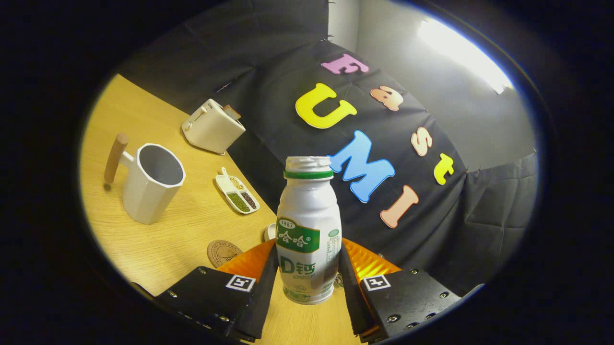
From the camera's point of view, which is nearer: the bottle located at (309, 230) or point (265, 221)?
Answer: bottle located at (309, 230)
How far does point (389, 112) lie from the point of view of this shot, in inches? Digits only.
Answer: 36.3
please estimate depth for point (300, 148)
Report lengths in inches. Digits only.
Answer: 36.6
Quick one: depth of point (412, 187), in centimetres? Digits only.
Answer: 86.4
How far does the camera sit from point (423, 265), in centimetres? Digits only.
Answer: 62.7
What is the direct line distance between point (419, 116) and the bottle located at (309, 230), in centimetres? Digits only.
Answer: 130.3
